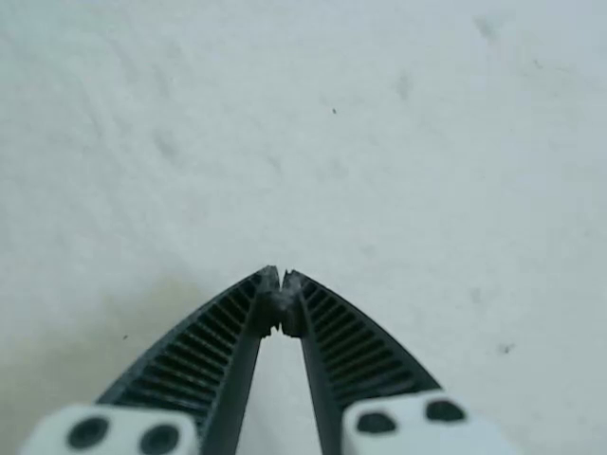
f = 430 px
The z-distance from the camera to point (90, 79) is 15.5cm.
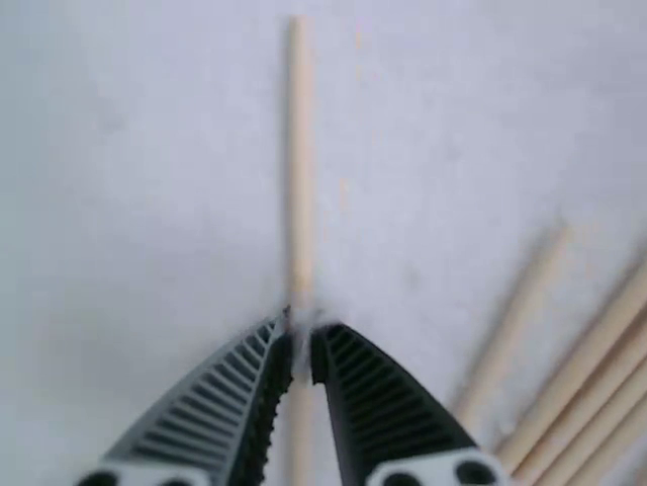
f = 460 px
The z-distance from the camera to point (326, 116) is 12.5cm.
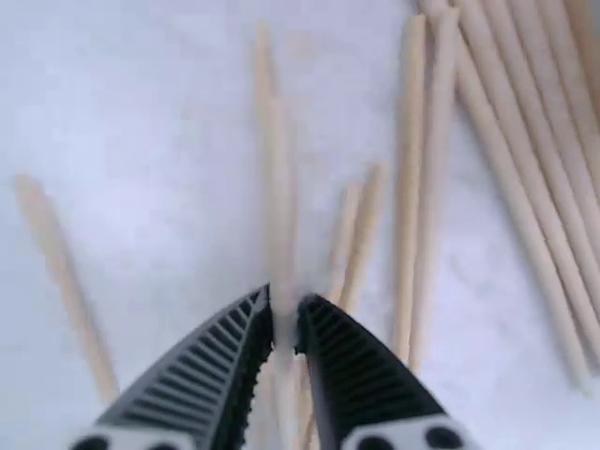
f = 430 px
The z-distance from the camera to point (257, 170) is 13.4cm.
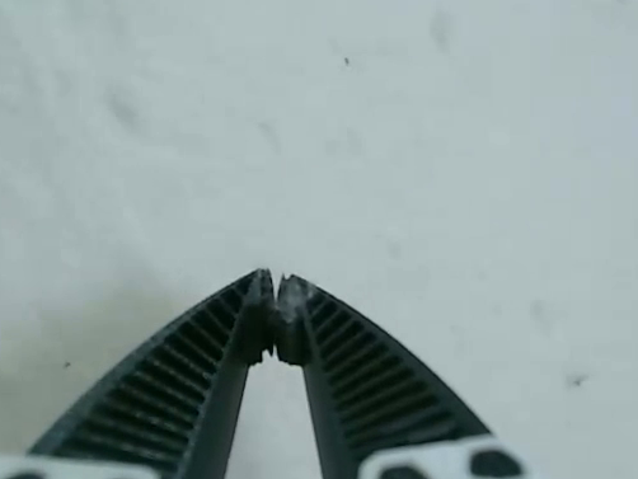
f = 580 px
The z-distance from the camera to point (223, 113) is 15.7cm.
